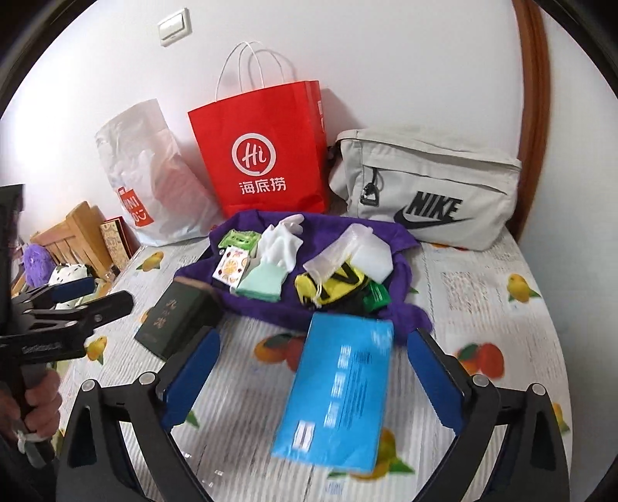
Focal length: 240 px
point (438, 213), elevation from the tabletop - 2.7in
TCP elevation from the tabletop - 6.1in
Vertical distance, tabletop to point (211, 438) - 0.0in
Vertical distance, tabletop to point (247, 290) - 0.7in
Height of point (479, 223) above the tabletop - 2.3in
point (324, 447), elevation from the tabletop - 2.3in
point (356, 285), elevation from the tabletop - 1.3in
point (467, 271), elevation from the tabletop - 0.0in
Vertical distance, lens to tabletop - 10.7in
